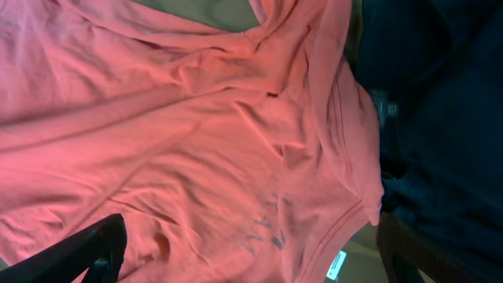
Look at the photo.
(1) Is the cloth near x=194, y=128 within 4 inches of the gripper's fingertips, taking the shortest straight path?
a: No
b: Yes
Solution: a
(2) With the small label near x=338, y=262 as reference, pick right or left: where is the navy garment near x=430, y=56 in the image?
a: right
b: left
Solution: a
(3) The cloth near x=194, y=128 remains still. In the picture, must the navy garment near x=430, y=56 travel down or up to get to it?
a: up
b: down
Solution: b
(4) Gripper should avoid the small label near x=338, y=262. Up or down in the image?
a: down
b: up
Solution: b
